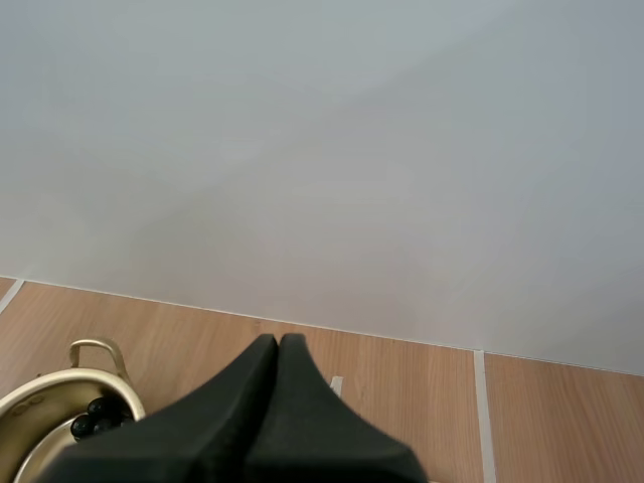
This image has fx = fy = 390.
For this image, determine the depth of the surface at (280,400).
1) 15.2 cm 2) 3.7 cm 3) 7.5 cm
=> 3
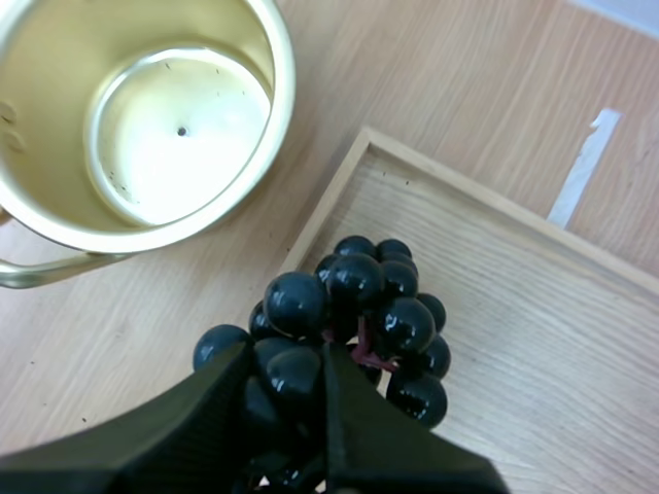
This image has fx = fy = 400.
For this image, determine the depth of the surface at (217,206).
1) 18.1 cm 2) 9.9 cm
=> 1
